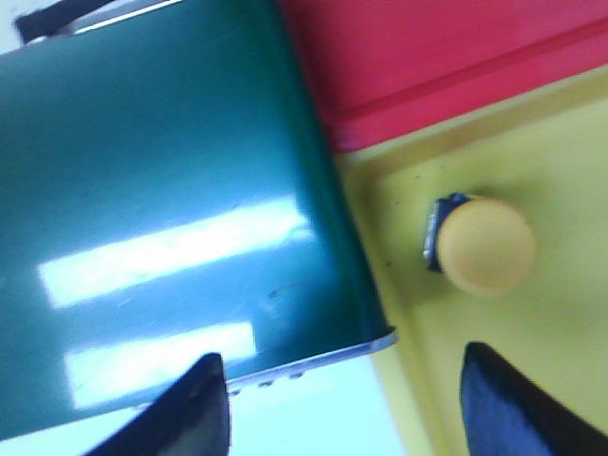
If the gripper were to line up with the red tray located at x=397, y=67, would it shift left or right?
That's right.
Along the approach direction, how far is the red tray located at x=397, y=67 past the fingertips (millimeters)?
Around 188 millimeters forward.
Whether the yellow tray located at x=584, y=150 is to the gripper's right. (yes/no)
Yes
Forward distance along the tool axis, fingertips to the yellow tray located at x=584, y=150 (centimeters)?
17.6 centimeters more.
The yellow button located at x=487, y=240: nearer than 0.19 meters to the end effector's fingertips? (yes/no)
Yes
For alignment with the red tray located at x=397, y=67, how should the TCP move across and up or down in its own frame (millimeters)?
Shift 25 millimeters right and 61 millimeters up.
